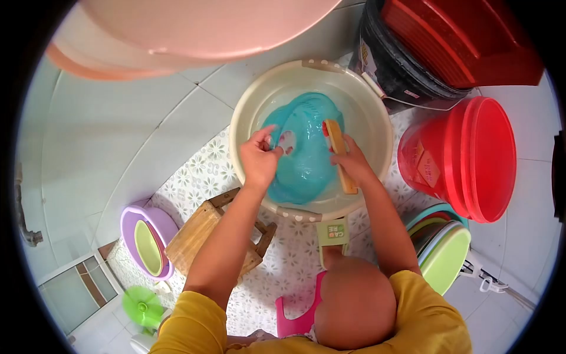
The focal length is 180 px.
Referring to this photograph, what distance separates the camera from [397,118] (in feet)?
1.89

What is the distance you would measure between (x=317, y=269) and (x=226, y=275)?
50.2 centimetres

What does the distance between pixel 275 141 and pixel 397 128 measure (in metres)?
0.50

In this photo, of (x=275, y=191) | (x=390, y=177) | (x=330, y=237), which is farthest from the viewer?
(x=390, y=177)

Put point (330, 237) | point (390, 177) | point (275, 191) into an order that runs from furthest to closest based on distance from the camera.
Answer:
point (390, 177) > point (330, 237) > point (275, 191)

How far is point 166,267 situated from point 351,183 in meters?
0.75

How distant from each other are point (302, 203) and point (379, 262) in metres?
0.24

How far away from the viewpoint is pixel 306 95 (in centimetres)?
36.3

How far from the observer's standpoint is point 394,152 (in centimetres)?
59.8

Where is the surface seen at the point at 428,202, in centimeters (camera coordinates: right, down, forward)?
(55.1, 10.2, 57.6)

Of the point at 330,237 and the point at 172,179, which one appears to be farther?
the point at 172,179

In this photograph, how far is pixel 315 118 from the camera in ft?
1.74

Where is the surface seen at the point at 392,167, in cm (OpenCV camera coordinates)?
(37.5, -3.7, 60.1)

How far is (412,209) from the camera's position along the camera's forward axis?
61.7 centimetres

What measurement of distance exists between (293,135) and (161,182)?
2.011 feet

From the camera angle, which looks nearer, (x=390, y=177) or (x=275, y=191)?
(x=275, y=191)

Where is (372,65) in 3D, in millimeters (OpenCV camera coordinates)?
(193, -269, 345)

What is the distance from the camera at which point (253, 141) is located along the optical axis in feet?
1.03

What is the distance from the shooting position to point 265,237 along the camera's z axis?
0.51 meters

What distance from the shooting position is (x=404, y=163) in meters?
0.55

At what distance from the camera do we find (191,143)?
632 millimetres

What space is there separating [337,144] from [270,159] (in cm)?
19.6

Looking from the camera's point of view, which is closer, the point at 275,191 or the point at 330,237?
the point at 275,191
